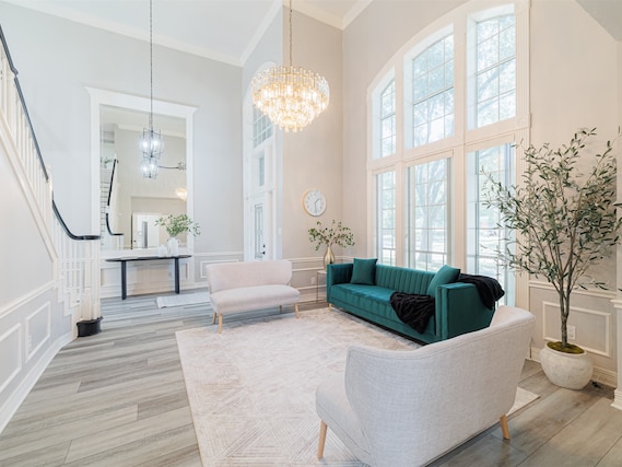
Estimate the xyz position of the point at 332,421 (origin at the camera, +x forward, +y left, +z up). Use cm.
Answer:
(158, -12, -101)

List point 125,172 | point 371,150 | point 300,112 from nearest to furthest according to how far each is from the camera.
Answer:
point 300,112, point 371,150, point 125,172

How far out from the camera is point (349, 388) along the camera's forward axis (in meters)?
1.38

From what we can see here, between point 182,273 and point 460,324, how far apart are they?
5.84 m

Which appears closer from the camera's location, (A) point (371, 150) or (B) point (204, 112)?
(A) point (371, 150)

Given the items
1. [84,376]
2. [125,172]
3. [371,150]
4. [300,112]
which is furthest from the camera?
[125,172]

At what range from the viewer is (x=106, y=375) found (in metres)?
2.84

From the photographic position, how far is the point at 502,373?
1516 millimetres

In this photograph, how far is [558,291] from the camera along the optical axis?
2483 mm

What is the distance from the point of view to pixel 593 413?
206cm

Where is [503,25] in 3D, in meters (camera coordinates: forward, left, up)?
(3.35, -2.28, 2.45)

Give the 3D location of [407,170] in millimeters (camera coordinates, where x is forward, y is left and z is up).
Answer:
(4581, -1535, 1005)

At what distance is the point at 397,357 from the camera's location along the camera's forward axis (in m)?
1.19

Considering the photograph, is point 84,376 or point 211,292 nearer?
point 84,376

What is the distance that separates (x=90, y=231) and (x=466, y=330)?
21.9 feet

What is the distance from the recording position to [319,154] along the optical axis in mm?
5716

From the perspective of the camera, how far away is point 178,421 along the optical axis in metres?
2.14

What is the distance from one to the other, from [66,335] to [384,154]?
515 cm

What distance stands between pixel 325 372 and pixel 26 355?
2541 millimetres

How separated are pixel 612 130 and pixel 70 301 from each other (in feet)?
19.6

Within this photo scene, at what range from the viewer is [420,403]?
1248 millimetres

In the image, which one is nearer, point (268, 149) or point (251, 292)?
point (251, 292)

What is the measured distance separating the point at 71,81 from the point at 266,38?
3806 millimetres
